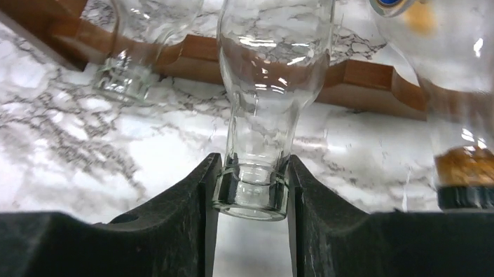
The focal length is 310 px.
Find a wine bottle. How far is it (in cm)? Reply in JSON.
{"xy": [268, 79], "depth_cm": 13.3}
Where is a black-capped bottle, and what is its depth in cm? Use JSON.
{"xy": [471, 164], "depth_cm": 13.0}
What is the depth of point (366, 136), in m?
0.196
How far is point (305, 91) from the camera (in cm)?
13.9
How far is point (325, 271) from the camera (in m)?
0.058
